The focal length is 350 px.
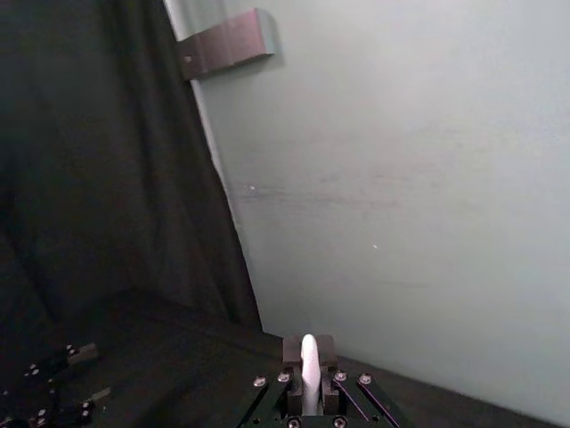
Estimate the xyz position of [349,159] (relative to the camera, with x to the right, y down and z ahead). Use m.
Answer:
(0.137, -0.117, 0.742)

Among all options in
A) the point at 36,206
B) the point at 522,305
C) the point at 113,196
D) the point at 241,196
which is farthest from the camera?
the point at 241,196

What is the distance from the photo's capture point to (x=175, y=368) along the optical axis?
581 millimetres

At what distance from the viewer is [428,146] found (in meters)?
0.64

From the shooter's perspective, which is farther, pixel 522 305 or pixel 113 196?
pixel 113 196

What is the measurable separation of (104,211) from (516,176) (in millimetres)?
880

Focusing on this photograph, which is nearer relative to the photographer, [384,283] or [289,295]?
[384,283]

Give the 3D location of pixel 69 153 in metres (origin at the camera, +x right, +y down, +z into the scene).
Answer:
(-0.490, -0.138, 0.794)

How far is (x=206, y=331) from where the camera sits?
66.0 cm

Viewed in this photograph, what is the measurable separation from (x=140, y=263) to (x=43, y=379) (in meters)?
0.53

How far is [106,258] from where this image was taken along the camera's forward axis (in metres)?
0.89

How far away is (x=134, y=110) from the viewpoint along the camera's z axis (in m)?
0.86

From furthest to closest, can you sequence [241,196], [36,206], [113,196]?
1. [241,196]
2. [113,196]
3. [36,206]

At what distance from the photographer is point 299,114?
771 millimetres

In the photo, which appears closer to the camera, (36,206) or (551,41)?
(551,41)

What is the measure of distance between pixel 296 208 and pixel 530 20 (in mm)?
560

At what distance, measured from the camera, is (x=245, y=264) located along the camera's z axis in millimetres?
1043

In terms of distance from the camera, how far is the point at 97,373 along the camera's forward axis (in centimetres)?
61.4

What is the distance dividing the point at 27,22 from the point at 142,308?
0.65 metres

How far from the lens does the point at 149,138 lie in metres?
0.89

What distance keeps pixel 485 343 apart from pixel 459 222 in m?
0.27

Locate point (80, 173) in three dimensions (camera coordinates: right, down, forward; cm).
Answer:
(-47.8, -9.6, 81.6)

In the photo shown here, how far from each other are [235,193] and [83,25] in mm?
518
